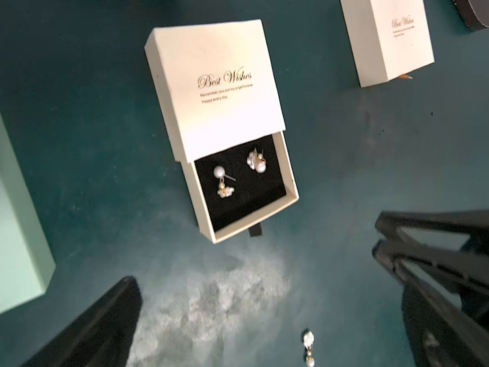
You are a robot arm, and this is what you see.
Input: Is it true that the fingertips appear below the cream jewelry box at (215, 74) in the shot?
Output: Yes.
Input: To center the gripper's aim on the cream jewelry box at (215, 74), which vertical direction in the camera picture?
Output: It's up.
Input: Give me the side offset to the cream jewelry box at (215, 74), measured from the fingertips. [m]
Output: Approximately 0.039 meters left.
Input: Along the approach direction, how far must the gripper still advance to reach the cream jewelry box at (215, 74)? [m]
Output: The cream jewelry box at (215, 74): 0.116 meters.
